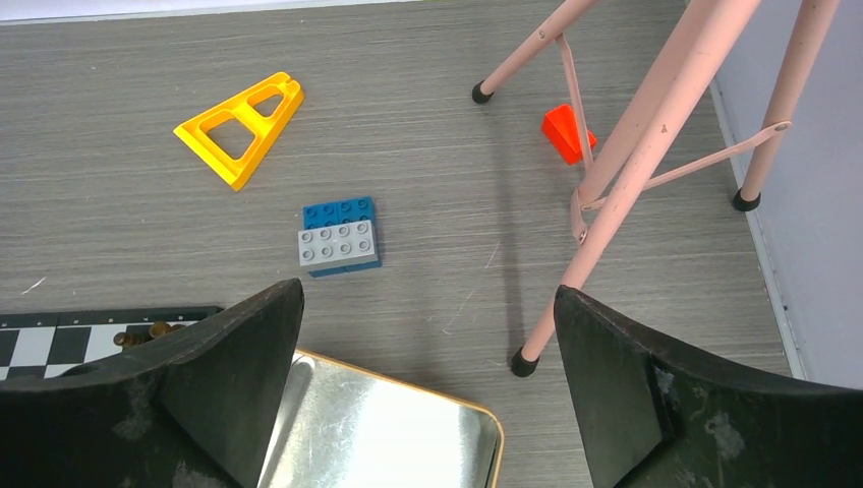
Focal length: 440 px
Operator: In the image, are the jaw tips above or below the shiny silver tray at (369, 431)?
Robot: above
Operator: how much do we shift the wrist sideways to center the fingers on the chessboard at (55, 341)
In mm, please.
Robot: 326 millimeters left
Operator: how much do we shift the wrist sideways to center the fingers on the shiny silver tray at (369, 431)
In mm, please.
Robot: 49 millimeters left
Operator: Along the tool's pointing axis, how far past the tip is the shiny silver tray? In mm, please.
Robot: 27 millimeters
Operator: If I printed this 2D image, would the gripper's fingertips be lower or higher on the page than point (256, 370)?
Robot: higher
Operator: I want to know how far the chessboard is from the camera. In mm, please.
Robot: 378 millimeters
